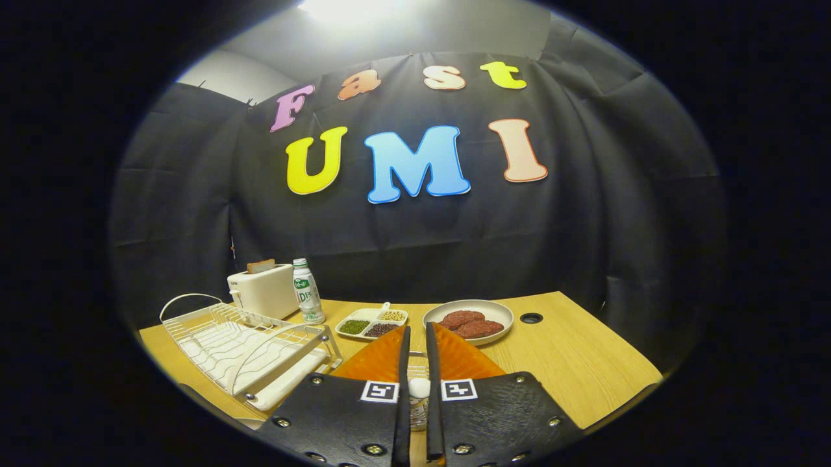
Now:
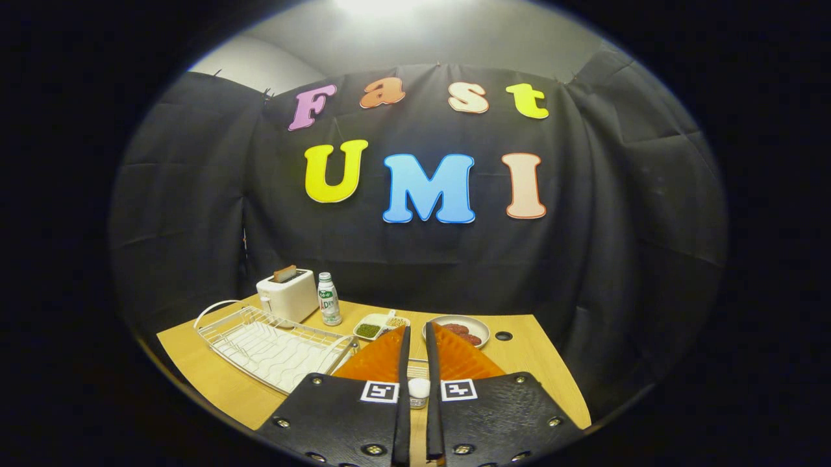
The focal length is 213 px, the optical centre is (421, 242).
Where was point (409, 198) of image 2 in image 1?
[394, 174]
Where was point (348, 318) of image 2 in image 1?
[335, 316]
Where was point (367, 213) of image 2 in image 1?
[352, 198]
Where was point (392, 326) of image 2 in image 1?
[385, 320]
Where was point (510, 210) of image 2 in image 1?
[508, 174]
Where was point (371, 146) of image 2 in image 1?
[351, 131]
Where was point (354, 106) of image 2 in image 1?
[332, 99]
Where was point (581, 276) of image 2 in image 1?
[602, 241]
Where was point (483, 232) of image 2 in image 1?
[482, 203]
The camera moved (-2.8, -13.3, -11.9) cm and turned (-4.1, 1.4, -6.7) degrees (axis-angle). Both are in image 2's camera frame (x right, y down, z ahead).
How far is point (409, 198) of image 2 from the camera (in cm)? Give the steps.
Same point in image 1: (394, 174)
Lens distortion: too large to triangulate
Depth ~ 79.5 cm
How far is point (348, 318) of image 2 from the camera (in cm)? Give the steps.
Same point in image 1: (335, 316)
Lens distortion: too large to triangulate
Depth ~ 65.7 cm
